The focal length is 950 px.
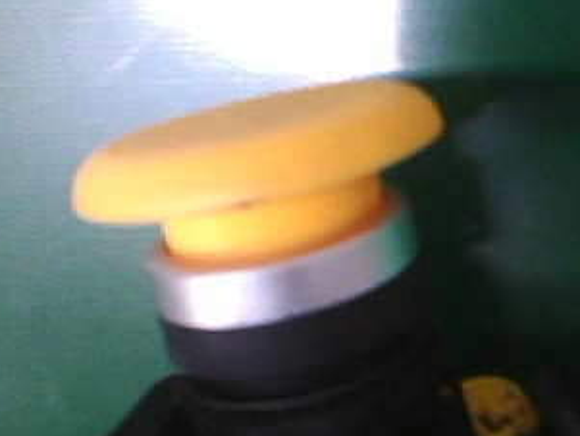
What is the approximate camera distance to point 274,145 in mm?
90

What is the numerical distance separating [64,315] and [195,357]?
60 mm

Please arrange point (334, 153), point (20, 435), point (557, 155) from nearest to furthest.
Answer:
1. point (334, 153)
2. point (557, 155)
3. point (20, 435)

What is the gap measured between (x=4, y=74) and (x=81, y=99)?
13mm

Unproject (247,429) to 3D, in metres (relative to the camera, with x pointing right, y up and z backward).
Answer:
(-0.004, -0.021, -0.098)

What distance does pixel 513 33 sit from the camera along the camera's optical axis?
127 millimetres

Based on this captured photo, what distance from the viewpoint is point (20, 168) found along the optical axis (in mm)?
149

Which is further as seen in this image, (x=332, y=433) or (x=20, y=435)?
(x=20, y=435)

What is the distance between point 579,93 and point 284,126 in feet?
0.17

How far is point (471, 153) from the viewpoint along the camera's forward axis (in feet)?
0.43

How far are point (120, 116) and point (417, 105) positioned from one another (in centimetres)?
5.8

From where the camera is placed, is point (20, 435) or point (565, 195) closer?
point (565, 195)

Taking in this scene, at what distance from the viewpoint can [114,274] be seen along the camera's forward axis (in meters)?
0.15

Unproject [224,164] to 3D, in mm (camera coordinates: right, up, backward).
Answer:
(-6, 5, -90)

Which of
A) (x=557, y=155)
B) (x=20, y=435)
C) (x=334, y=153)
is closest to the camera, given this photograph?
(x=334, y=153)

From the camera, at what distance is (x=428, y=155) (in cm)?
13.2

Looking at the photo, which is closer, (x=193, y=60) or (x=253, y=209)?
(x=253, y=209)

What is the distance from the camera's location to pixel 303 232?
0.09 meters

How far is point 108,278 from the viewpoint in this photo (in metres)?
0.15

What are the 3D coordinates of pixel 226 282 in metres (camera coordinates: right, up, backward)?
(-0.006, -0.006, -0.092)

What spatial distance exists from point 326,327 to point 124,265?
2.45 inches

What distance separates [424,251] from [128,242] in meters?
0.04

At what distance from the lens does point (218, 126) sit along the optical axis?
99mm
